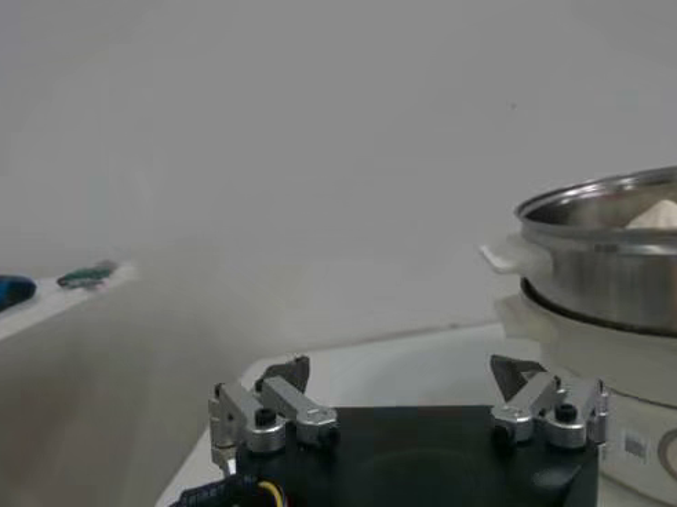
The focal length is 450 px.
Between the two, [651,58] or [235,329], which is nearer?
[651,58]

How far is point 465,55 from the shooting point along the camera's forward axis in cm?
62.6

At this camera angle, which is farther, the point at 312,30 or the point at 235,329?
the point at 235,329

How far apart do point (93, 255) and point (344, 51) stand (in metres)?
0.499

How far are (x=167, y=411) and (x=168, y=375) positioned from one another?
0.071m

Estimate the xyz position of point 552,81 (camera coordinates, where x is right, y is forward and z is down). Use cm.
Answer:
(30.5, 62.1, -24.5)

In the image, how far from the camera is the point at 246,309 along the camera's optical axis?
0.753m

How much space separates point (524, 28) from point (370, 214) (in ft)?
1.114

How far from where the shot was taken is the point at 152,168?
2.316ft

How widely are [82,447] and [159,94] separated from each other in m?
0.635

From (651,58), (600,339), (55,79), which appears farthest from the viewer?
(55,79)

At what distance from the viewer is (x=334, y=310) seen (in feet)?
2.427

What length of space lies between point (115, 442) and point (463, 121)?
2.659ft

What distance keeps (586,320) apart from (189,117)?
59.3 cm

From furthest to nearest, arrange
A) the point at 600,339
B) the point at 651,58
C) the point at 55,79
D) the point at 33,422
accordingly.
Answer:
the point at 33,422 > the point at 55,79 > the point at 651,58 > the point at 600,339

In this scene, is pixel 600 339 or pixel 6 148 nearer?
pixel 600 339

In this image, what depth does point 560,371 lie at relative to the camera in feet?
1.220

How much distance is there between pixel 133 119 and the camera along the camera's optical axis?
0.689 m

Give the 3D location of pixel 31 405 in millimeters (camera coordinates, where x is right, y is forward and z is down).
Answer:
(-536, 834, 267)

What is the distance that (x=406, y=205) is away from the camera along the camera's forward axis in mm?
686

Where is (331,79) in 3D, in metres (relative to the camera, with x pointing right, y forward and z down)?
(-0.009, 0.651, -0.249)

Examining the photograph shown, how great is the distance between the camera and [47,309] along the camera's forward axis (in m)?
0.508

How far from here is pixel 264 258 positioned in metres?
0.727
